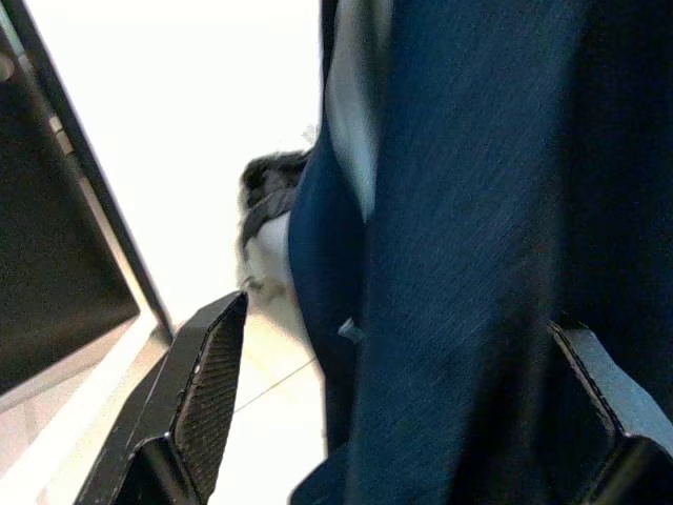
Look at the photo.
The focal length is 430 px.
**Question:** Please report the distance between the lens and the point at (253,173).
1. 27.7 cm
2. 54.0 cm
3. 105.1 cm
**Answer:** 3

**Question:** Please compute the straight-line distance between the point at (116,146) and the point at (496,233).
1. 160.7 cm
2. 248.1 cm
3. 67.4 cm
4. 104.1 cm
**Answer:** 4

**Question:** If I drew a straight line from the point at (229,339) to the point at (253,173), how long would it be?
1. 99.3 cm
2. 69.0 cm
**Answer:** 1

**Question:** For this image, is the camera closer to the point at (116,146) or not, when compared with the point at (226,349)?
1. Yes
2. No
**Answer:** 2

**Question:** What is the direct line distance between the point at (226,349) and the point at (409,433)?
1. 0.4 cm
2. 2.0 cm
3. 4.2 cm
4. 0.9 cm
**Answer:** 3

**Question:** depth of the point at (409,433)
1. 5.0 cm
2. 8.1 cm
**Answer:** 2

**Question:** Give the depth of the point at (527,20) relative to the camera.
1. 14.7 cm
2. 10.3 cm
3. 7.1 cm
**Answer:** 3

